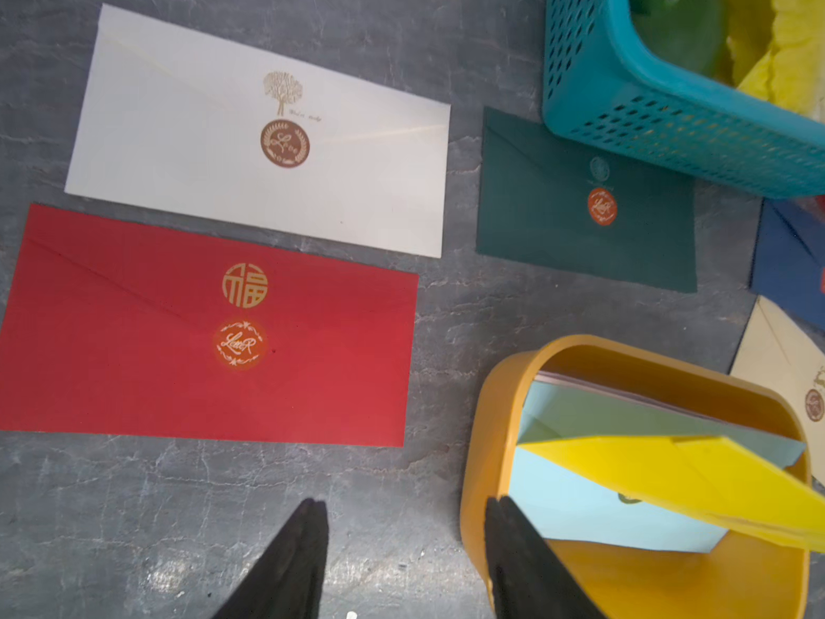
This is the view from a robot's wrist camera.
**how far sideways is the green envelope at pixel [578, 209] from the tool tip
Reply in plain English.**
About 141 mm right, I think.

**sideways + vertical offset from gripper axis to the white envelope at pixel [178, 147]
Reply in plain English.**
Adjust 134 mm left and 75 mm up.

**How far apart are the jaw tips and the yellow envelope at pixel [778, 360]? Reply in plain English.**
About 439 mm.

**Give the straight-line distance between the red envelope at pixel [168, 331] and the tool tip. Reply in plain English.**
Approximately 177 mm.

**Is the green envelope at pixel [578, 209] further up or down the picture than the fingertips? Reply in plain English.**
In the picture, the green envelope at pixel [578, 209] appears further up.

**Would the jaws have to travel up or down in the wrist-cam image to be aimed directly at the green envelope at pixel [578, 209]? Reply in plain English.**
Up, in the image.

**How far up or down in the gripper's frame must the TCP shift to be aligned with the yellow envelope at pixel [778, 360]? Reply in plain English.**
You'd move 106 mm down.

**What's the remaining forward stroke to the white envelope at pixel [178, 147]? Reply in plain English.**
That'd be 167 mm.

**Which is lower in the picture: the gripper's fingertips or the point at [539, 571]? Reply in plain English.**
The point at [539, 571] is lower in the picture.

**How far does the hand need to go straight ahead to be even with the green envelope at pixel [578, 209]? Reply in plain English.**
229 mm or so.

